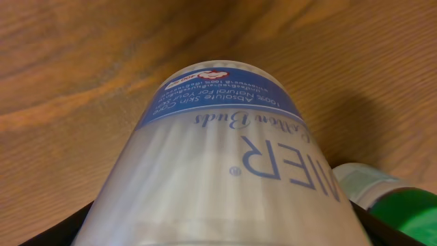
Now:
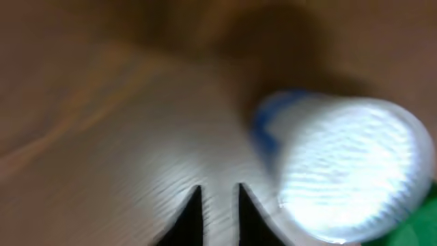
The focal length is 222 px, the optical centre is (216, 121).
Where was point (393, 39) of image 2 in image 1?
[421, 79]
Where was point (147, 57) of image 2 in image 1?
[208, 43]
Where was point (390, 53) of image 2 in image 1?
[417, 90]
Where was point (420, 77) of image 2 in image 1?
out of view
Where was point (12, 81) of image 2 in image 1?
[91, 36]
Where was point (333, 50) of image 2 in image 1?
[367, 76]
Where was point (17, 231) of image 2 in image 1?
[42, 173]
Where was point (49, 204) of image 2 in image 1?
[79, 154]
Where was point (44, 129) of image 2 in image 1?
[100, 83]
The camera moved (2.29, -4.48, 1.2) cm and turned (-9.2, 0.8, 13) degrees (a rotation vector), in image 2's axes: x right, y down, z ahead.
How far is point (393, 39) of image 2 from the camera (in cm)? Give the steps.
Same point in image 1: (421, 79)
Lens distortion: small
Without the rotation = (421, 79) rotated by (9.2, -0.8, -13) degrees = (408, -6)
Shift in y = -6 - 39 = -45 px
Pixels from centre = -6 - 121 = -127 px
Depth = (focal length · move down - pixels from centre · move ahead) / shift = (222 · (-4.48) - (-127) · 1.2) / (-45) = (-994.56 - (-152.4)) / (-45) = -842.16 / (-45) = 18.7 cm
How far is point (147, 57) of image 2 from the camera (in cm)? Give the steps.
Same point in image 1: (208, 43)
Lens distortion: small
Without the rotation = (208, 43) rotated by (9.2, -0.8, -13) degrees = (181, 5)
Shift in y = 5 - 57 = -52 px
Pixels from centre = 5 - 121 = -116 px
Depth = (focal length · move down - pixels from centre · move ahead) / shift = (222 · (-4.48) - (-116) · 1.2) / (-52) = (-994.56 - (-139.2)) / (-52) = -855.36 / (-52) = 16.4 cm
